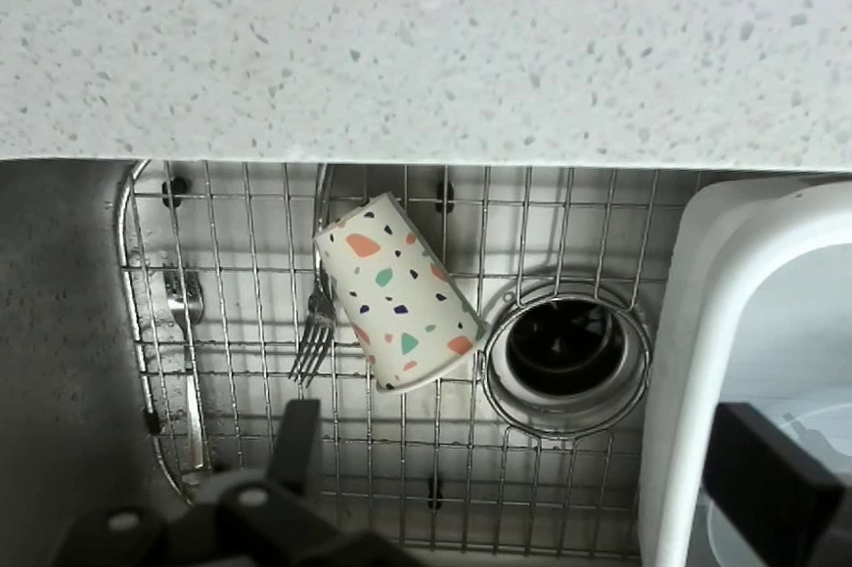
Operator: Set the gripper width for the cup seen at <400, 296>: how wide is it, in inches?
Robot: Around 3 inches, I'd say.
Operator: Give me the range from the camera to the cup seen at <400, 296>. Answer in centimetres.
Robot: Looks like 44 centimetres.
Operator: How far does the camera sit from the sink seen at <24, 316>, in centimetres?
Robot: I'd estimate 44 centimetres.
